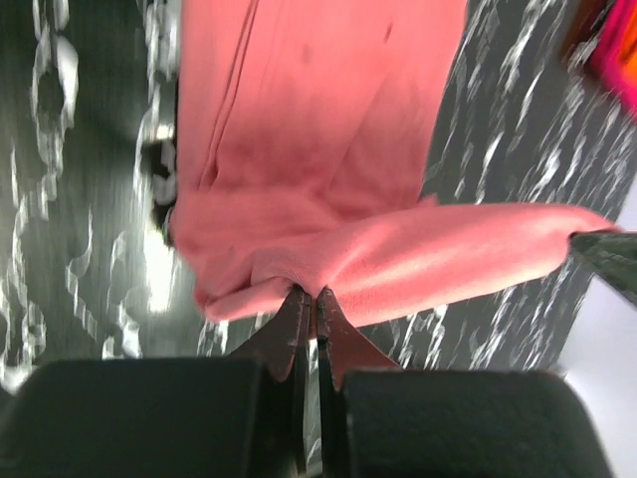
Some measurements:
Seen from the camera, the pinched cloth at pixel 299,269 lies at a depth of 14.2 cm.
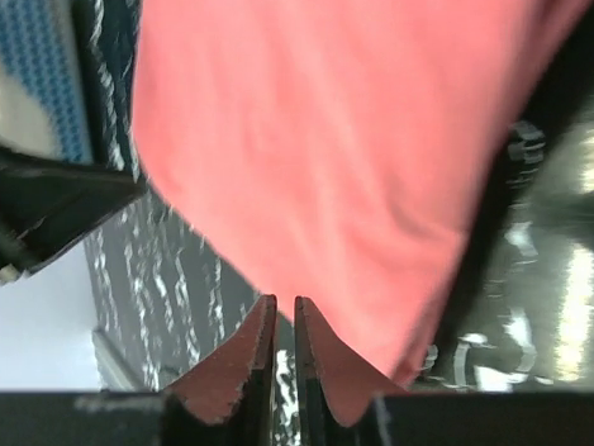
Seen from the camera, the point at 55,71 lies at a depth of 52.8 cm.
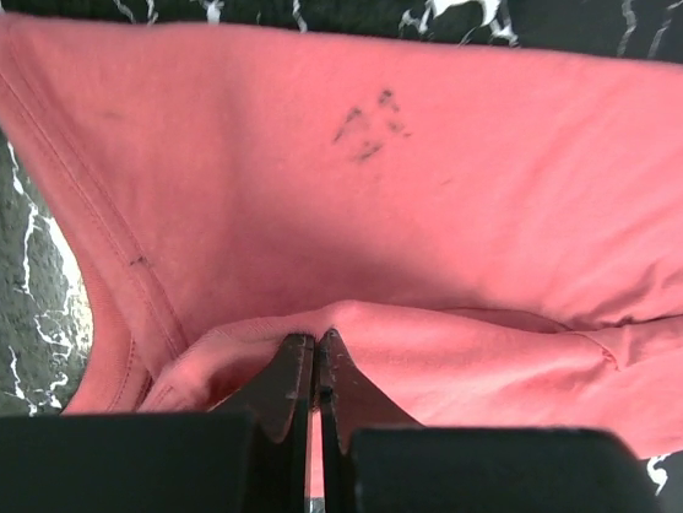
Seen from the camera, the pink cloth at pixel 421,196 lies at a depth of 19.9 cm.
